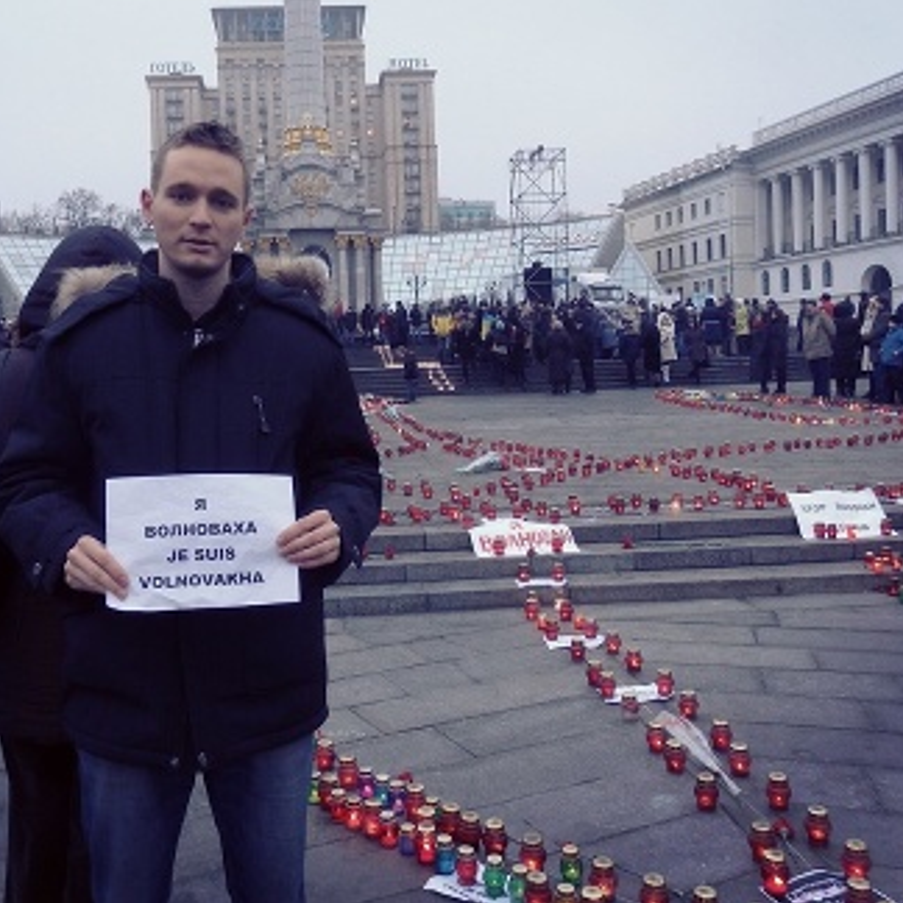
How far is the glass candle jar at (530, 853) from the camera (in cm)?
346.5
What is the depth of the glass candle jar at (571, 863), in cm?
335.5
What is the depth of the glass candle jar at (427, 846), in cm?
370.3
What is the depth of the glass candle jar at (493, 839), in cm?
366.2
